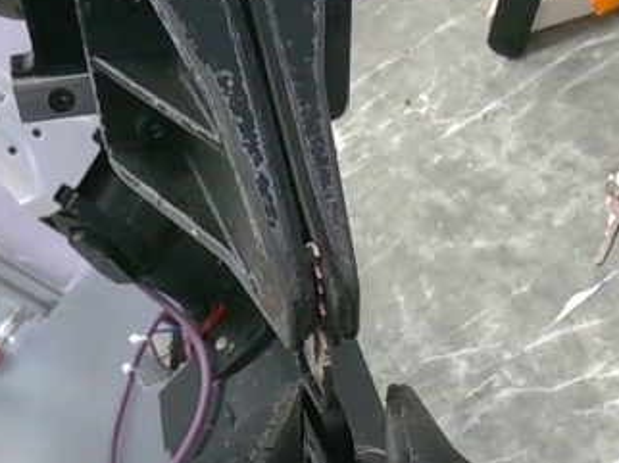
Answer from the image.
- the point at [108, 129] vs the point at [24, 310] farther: point at [24, 310]
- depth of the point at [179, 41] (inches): 5.1
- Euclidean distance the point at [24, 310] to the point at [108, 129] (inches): 31.4
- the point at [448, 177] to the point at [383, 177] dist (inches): 2.6
